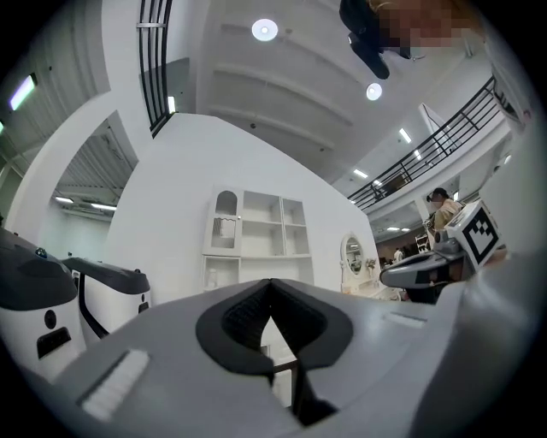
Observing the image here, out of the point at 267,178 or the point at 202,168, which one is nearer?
the point at 202,168

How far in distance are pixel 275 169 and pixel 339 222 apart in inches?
53.50

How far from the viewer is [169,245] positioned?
102.3 centimetres

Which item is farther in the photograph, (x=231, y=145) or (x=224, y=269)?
(x=231, y=145)

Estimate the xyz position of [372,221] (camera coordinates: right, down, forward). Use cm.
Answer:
(406.2, 15.4, 445.9)

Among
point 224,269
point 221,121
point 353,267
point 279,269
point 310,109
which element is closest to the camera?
point 224,269

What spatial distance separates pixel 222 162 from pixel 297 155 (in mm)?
4359

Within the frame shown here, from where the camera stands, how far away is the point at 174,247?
3.387ft

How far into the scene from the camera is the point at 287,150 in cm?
495.9

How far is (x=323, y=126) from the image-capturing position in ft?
13.238

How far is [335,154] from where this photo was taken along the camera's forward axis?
192.16 inches

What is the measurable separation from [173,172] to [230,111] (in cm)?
388.2

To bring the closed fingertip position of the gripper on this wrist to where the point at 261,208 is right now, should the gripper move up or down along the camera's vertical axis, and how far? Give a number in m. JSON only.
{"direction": "up", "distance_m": 0.163}

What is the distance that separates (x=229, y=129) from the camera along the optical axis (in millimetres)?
2022

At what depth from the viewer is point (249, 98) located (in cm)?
330.9

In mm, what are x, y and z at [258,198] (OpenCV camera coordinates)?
(-147, -213, 1399)

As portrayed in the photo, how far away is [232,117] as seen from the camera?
150.21 inches

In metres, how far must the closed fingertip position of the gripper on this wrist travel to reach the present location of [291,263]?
1.384

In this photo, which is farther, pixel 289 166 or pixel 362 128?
pixel 362 128

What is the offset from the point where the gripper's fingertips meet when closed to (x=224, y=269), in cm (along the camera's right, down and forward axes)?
(-45.3, 43.9, 100.8)

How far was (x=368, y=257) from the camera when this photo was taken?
192.4 cm

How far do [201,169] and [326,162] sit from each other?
5.404 metres

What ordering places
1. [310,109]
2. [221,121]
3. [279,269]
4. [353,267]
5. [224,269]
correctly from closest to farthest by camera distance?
[224,269] < [279,269] < [353,267] < [221,121] < [310,109]

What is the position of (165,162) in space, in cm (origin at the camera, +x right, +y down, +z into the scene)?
(-139.5, -72.5, 132.9)

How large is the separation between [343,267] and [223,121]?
3.263 m

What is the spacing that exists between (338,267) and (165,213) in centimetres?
220.6

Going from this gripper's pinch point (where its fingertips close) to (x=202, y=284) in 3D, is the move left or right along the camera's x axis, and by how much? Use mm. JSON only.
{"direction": "left", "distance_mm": 510}
